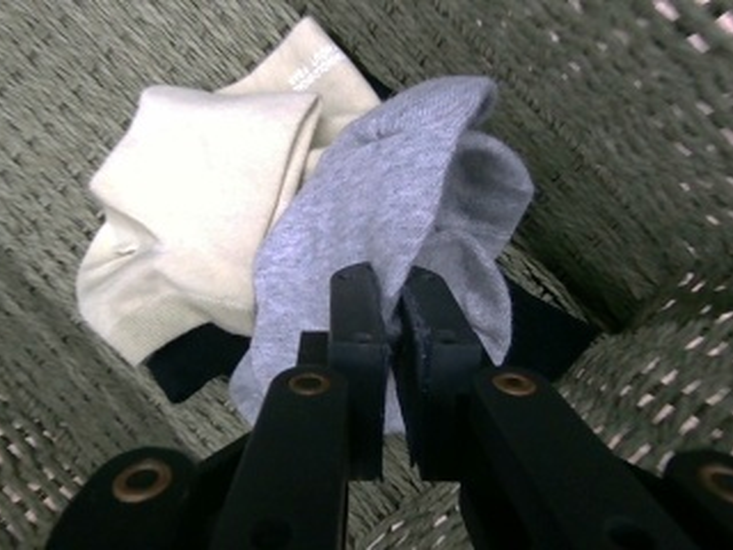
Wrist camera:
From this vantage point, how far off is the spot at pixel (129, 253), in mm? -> 196mm
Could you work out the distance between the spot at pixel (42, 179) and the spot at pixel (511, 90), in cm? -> 20.5cm
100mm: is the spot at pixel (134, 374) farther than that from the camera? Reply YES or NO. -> YES
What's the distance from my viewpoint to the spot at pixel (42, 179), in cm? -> 21.1cm
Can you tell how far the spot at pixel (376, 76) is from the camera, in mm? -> 207mm
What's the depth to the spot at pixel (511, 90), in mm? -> 207mm
